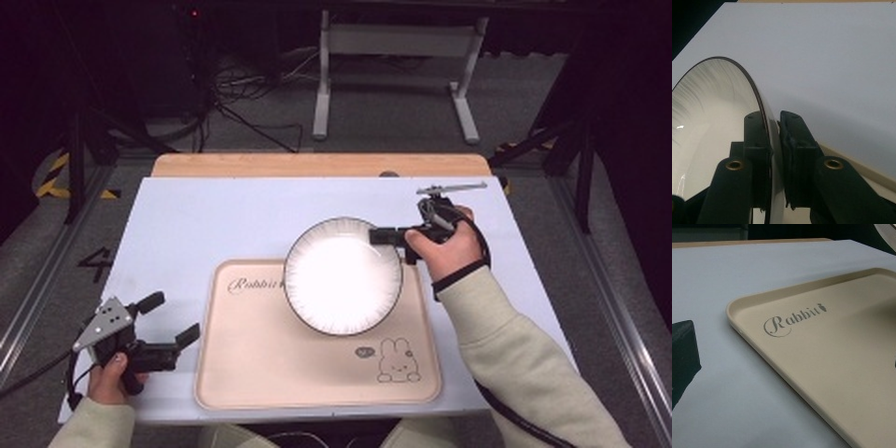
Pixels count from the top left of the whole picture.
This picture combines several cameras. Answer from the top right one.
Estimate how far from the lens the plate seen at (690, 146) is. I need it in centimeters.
17.3 centimeters
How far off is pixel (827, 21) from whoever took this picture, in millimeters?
351 millimeters
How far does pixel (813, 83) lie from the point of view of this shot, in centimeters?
29.6 centimeters
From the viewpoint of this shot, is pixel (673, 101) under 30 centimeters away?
Yes
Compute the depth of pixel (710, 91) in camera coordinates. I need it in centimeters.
16.2 centimeters
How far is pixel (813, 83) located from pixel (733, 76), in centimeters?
17.0 centimeters
